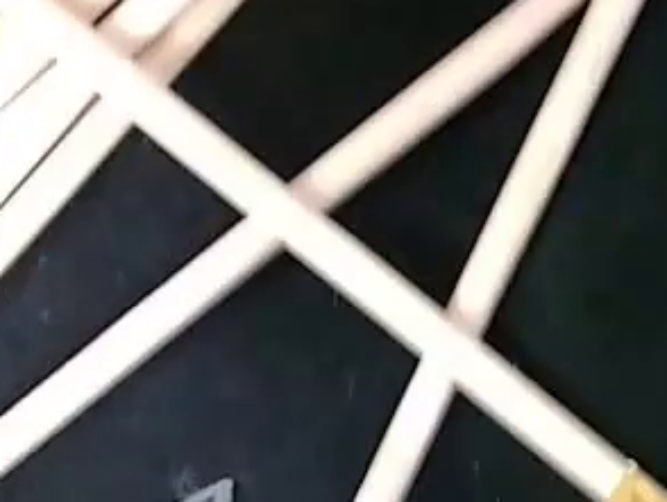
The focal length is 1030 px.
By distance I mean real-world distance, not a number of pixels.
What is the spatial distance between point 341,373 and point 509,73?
4.8cm

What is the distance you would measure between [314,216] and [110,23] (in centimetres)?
3.8

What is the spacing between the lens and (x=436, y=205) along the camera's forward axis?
0.480ft

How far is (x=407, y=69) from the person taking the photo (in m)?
0.145

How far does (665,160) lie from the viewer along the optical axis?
14.6cm

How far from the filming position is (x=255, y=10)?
0.473 ft

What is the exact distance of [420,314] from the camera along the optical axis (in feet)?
0.474

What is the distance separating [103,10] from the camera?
0.141 meters

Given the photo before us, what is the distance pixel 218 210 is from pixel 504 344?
45 mm

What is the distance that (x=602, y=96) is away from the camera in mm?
146

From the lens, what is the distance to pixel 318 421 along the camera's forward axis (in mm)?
149

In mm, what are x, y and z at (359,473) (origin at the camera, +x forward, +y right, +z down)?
(150, 4, 33)

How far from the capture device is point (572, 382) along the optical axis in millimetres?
149

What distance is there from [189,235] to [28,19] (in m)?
0.035

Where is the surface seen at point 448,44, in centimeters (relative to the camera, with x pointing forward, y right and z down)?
(14.5, 1.6, -2.8)

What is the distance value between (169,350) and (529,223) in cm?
5.4

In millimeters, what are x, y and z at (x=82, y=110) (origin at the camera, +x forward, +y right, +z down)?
(142, -34, -19)
